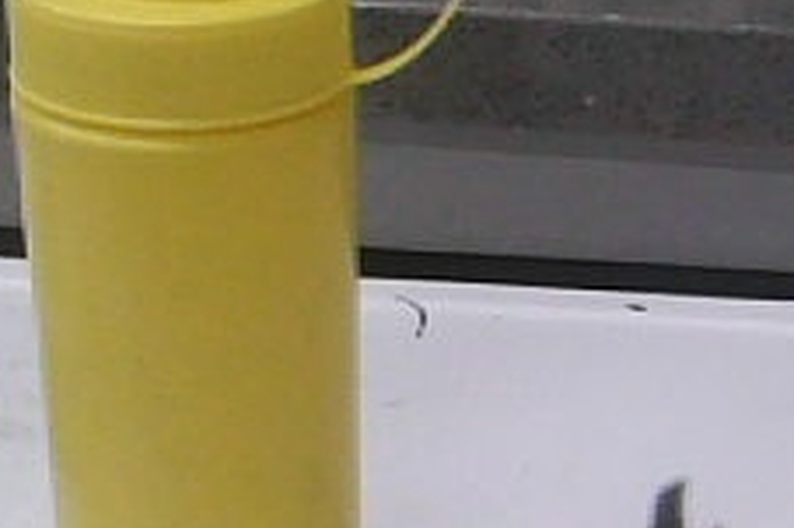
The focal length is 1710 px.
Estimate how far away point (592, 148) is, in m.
0.539
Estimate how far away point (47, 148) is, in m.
0.300
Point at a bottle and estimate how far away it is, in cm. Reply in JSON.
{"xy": [180, 29], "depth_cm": 28.9}
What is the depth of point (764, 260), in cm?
55.7
